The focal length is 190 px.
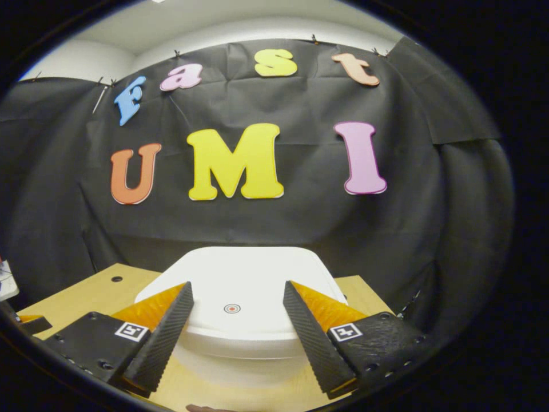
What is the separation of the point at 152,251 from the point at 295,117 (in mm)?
852

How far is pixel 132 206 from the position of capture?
2.028 ft

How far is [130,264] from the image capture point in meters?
0.634

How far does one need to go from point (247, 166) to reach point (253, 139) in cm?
11.7

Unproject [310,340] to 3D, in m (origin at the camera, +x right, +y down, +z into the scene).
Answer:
(0.026, 0.086, 0.077)

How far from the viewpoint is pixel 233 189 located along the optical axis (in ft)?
2.070

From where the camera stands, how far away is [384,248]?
617 millimetres

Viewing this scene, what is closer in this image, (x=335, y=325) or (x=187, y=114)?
(x=335, y=325)

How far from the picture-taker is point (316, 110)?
607 millimetres

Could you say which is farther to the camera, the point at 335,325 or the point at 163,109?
the point at 163,109

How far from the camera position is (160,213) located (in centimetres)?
62.8

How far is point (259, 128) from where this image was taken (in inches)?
24.20

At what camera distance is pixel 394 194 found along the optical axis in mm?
588

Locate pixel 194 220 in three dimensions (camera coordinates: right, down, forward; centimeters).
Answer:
(-29.9, 6.2, 63.6)

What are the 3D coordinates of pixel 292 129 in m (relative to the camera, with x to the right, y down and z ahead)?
(0.077, -0.317, 0.616)

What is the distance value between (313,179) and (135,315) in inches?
24.31

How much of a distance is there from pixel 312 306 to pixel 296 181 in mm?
547

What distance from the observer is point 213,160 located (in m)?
0.622

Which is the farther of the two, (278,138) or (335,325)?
(278,138)

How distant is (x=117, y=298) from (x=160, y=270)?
0.273 metres

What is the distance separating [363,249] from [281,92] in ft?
2.504
